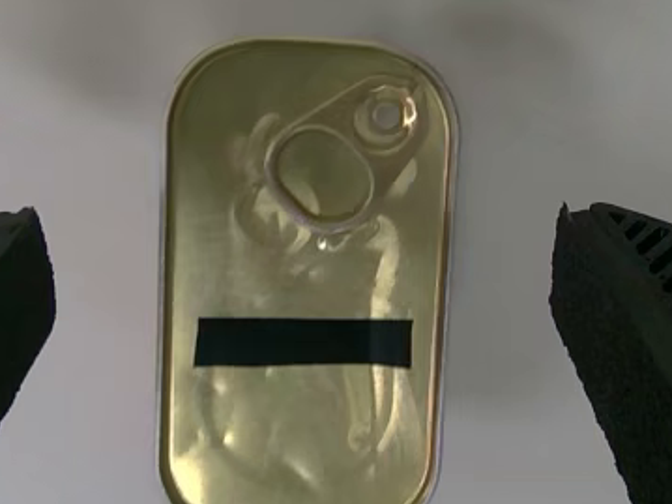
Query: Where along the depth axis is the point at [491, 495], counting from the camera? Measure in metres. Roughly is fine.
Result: 0.21 metres.
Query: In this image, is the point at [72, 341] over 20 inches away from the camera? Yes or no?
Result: No
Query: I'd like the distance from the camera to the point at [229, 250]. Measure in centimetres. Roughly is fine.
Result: Looks like 19 centimetres.
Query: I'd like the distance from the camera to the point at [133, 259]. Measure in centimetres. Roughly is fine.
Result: Looks like 19 centimetres.
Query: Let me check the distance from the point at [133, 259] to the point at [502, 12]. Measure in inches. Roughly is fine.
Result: Approximately 5 inches.
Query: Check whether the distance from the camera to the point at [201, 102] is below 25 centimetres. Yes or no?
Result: Yes
